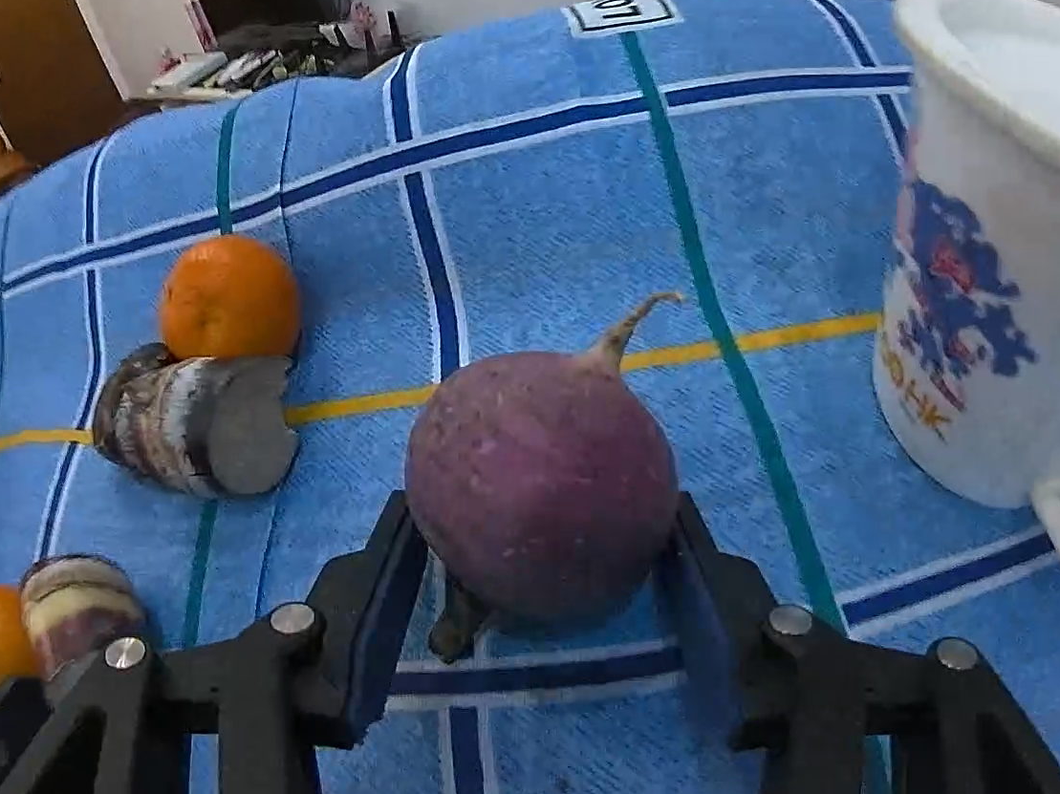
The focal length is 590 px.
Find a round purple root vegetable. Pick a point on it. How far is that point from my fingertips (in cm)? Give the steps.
Where the fingertips would meet: pixel (542, 517), depth: about 12.9 cm
Round purple root vegetable: pixel (542, 479), depth: about 8.6 cm
Forward = object depth - fingertip depth = 8.6 - 12.9 = -4.3 cm
Right of the fingertips: about 0.0 cm
Down from the fingertips: about -1.8 cm
Distance = sqrt(forward^2 + right^2 + down^2) = sqrt((-4.3)^2 + 0.0^2 + (-1.8)^2) = 4.7 cm
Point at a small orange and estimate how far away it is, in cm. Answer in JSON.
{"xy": [229, 297], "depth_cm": 15.6}
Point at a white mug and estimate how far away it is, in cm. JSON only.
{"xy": [1036, 366], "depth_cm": 7.6}
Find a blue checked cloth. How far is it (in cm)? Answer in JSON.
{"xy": [484, 198], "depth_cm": 17.4}
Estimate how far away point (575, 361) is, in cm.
10.2
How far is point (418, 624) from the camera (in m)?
0.12
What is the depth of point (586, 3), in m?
0.19
